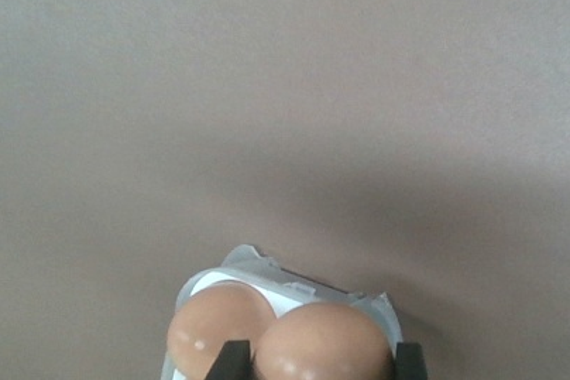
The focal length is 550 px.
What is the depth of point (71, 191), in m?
0.31
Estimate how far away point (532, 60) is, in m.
0.23
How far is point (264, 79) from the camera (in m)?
0.27
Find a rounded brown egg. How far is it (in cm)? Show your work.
Position in the image: (227, 310)
Opposite edges: (170, 354), (263, 298)
Size in the image = √((263 - 170)² + (354 - 298)²) = 109 px
Real size ≈ 4.3 cm
Depth = focal length · real size / size in the image = 550 · 4.3 / 109 = 21.7 cm
